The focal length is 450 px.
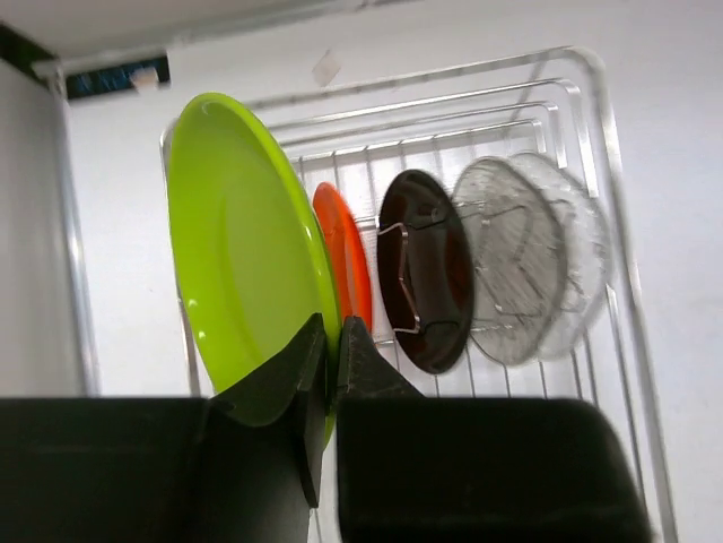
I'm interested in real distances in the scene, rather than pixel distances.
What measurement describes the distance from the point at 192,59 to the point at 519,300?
1.226 ft

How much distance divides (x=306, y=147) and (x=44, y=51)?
29.0 centimetres

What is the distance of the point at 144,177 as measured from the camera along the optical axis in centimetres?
43.0

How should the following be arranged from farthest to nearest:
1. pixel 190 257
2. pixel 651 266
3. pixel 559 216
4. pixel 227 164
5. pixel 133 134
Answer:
pixel 133 134, pixel 651 266, pixel 559 216, pixel 190 257, pixel 227 164

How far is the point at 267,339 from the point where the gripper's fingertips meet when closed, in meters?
0.070

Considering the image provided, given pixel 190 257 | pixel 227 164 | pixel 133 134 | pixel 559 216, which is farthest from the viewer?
pixel 133 134

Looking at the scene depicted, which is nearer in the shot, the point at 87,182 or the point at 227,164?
the point at 227,164

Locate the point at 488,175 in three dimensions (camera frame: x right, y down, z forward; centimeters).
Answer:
(9.8, -7.2, 31.9)

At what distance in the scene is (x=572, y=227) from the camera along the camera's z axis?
0.259 meters

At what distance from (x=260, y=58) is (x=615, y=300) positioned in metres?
0.394

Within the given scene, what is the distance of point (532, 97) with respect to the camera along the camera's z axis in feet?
1.310

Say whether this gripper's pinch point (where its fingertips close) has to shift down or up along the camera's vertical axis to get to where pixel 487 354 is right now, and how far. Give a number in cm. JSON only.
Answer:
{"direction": "down", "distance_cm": 4.5}

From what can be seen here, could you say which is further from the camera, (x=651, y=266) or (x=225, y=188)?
(x=651, y=266)

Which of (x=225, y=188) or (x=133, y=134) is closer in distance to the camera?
(x=225, y=188)

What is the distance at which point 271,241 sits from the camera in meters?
0.187

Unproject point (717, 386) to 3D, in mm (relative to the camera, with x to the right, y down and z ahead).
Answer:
(318, 96, 382)

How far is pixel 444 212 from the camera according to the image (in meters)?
0.281

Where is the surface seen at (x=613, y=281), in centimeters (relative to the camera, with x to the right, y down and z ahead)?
(23.2, 0.5, 39.1)

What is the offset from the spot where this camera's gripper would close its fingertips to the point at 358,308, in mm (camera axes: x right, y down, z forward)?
(9, 3, 116)

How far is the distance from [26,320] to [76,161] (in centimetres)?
16.1

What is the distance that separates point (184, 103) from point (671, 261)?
1.548 ft

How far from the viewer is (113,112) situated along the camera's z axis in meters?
0.434

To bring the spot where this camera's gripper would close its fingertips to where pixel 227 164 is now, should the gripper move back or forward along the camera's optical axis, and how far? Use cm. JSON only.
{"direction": "forward", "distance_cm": 4.6}

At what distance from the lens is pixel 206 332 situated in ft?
0.772

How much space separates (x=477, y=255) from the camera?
13.20 inches

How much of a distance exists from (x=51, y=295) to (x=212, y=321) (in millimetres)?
301

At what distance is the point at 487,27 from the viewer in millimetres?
403
